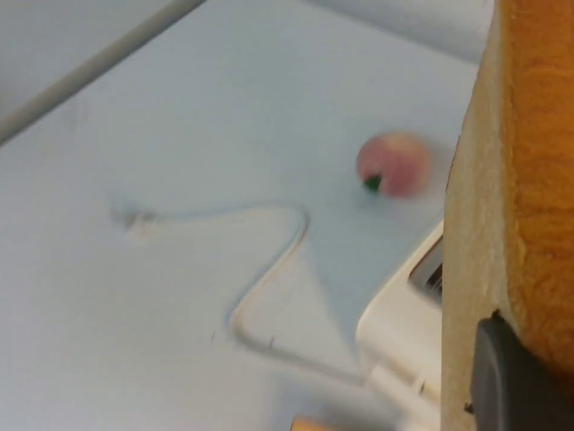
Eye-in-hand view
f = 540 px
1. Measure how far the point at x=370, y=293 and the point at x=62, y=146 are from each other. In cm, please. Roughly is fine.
54cm
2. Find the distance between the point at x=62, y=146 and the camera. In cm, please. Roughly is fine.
83cm
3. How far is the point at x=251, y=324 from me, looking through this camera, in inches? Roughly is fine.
22in
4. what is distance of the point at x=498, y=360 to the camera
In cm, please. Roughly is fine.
9cm
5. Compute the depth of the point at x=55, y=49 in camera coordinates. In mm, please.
936mm
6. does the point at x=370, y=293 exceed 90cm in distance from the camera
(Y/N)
N
